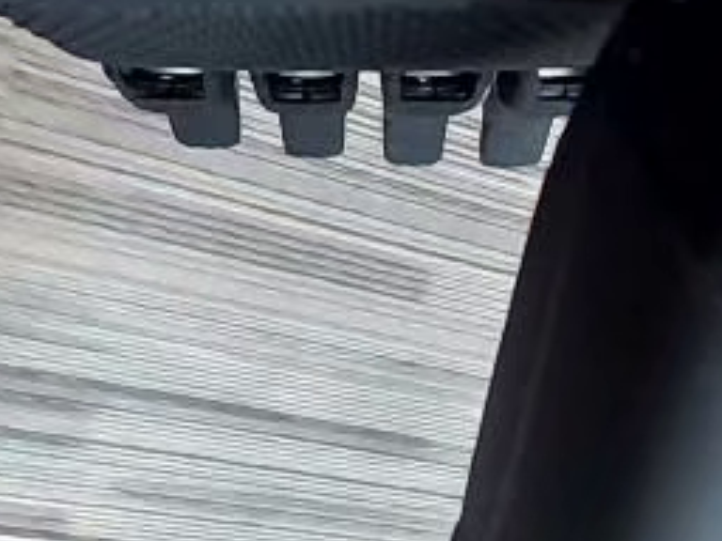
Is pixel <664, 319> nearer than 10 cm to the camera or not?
yes

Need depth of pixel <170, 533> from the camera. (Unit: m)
0.543 m

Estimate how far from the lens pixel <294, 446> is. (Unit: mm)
575 mm

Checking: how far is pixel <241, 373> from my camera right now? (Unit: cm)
56.4 cm

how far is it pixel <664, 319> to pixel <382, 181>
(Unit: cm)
57.0 cm

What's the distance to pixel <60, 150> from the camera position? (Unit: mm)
532 mm

